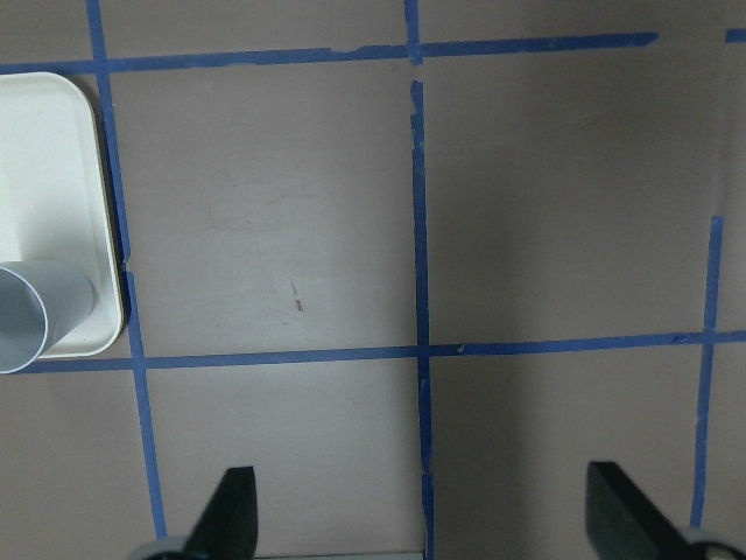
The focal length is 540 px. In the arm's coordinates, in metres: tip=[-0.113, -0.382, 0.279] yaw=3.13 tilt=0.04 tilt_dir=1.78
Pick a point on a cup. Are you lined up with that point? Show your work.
Cup: pixel (44, 294)
Where the gripper would land: (390, 297)
Offset right in the image ≈ -0.238 m
Offset up in the image ≈ 0.022 m
Image right, in the arm's axes = (cos(yaw), sin(yaw)) = (cos(3.13), sin(3.13)) = (-1.000, 0.012)
Image up, in the arm's axes = (-sin(yaw), cos(yaw)) = (-0.012, -1.000)
Move = offset right × image right + offset up × image up = -0.238 × (-1.000, 0.012) + 0.022 × (-0.012, -1.000) = (0.238, -0.025) m
Target = tip + move = (-0.113, -0.382) + (0.238, -0.025) = (0.125, -0.407) m
Distance to move = √(0.238² + (-0.025)²) = 0.239 m
Lined up (within 0.02 m)? 0.239 ≥ 0.02, so no
